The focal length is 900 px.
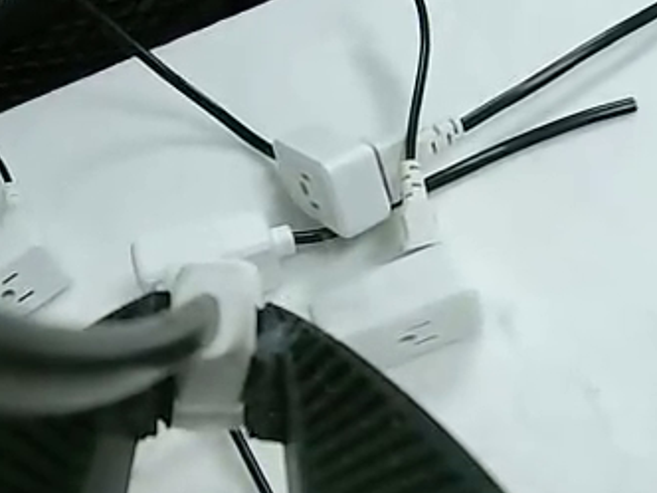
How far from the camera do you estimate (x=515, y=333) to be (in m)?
0.286

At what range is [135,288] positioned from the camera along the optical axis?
34.2 cm

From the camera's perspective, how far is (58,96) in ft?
1.440

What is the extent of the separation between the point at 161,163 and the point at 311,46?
3.42 inches

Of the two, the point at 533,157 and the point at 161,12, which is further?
the point at 161,12

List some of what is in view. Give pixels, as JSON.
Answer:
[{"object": "small white plug", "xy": [208, 321]}]

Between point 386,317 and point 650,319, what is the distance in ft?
0.246

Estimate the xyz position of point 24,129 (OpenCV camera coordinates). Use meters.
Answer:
(-0.150, -0.058, 0.430)

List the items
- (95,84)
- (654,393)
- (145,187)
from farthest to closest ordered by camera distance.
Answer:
(95,84) → (145,187) → (654,393)

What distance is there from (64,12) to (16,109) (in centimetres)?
20.4

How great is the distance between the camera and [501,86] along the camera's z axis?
0.354 m

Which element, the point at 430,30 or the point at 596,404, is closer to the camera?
the point at 596,404

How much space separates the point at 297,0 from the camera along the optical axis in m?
0.429

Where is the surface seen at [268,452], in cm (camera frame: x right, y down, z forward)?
(-1.9, 6.3, 28.2)

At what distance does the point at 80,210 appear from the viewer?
379 millimetres

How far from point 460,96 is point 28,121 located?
0.214m

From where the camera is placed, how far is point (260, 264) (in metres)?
0.311

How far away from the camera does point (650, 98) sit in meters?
0.330
